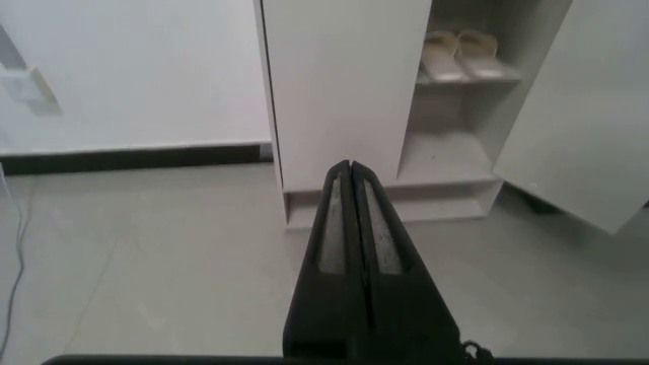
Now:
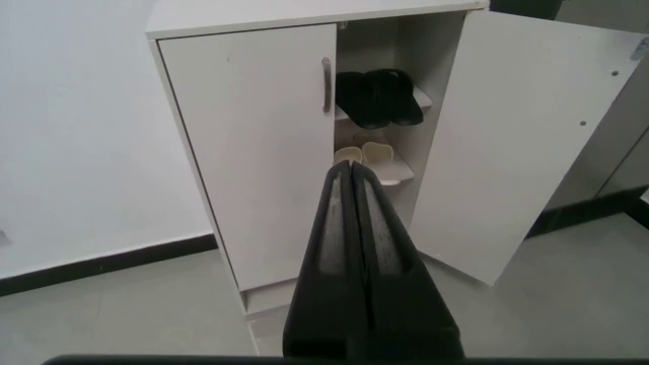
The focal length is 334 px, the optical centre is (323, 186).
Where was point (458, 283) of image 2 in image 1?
[552, 239]
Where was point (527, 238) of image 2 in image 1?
out of view
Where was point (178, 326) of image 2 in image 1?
[212, 230]
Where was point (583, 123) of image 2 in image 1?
out of view
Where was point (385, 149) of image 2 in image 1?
[486, 42]
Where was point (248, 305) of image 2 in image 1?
[291, 218]
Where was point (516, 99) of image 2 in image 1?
out of view
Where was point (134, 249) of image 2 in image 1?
[178, 147]
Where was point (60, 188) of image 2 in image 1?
[110, 50]
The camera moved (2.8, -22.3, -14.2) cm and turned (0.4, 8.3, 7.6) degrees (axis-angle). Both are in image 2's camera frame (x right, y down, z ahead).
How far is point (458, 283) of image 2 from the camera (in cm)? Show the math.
In image 1: (552, 239)
Lens distortion: small
With the camera's turn undone = (552, 239) rotated by (-0.4, -8.3, -7.6) degrees = (492, 212)
Parallax in y = 212 - 283 = -71 px
Pixels from centre = 212 - 186 = 26 px
Depth = (focal length * move down - pixels from centre * move ahead) / parallax = (334 * (-22.3) - 26 * (-14.2)) / (-71) = (-7448.2 - (-369.2)) / (-71) = -7079 / (-71) = 99.7 cm
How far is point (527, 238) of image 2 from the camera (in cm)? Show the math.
In image 1: out of view, so can't triangulate
Estimated depth ≈ 110.6 cm
